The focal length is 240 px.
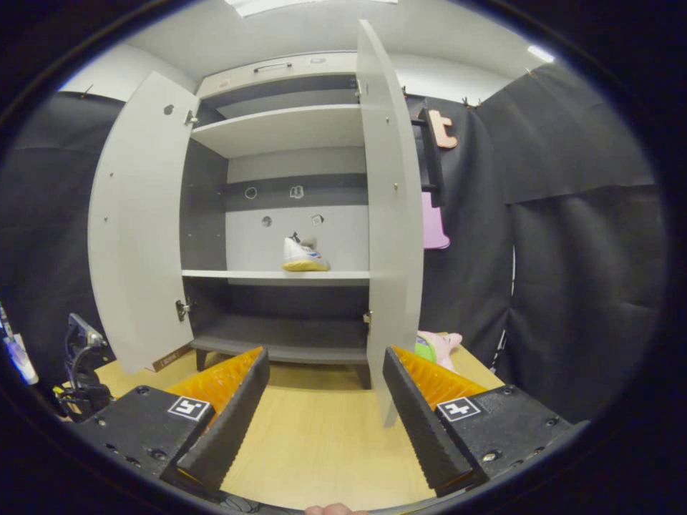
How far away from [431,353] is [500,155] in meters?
1.10

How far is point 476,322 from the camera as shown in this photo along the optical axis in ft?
3.15

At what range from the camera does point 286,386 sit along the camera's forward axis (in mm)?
468

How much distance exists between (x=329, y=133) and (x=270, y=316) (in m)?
0.68

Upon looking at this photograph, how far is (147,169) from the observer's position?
0.32 m

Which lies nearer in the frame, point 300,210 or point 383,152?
point 383,152

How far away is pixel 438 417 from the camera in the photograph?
64 millimetres

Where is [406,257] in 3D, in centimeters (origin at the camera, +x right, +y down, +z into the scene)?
(5.7, 0.0, 20.4)

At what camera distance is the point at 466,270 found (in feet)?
3.12

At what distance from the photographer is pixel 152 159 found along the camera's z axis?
1.068ft

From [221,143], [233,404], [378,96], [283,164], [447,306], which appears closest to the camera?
[233,404]

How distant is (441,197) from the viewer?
22.7cm

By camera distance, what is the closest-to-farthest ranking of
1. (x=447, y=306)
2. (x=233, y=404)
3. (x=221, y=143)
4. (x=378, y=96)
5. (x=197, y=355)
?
(x=233, y=404), (x=378, y=96), (x=197, y=355), (x=221, y=143), (x=447, y=306)

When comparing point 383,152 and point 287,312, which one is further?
point 287,312

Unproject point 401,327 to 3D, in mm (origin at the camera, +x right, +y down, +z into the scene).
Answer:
(57, 76, 206)

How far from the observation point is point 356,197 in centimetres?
71.7

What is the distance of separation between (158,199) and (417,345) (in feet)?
2.68

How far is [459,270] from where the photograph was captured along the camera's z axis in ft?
3.13

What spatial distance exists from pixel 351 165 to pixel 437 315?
0.81m

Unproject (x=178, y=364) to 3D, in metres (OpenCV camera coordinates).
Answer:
(-0.489, 0.365, 0.479)

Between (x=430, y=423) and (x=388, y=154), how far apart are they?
27.8cm

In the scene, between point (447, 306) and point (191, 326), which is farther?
point (447, 306)

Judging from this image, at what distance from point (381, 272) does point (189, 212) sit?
1.741ft
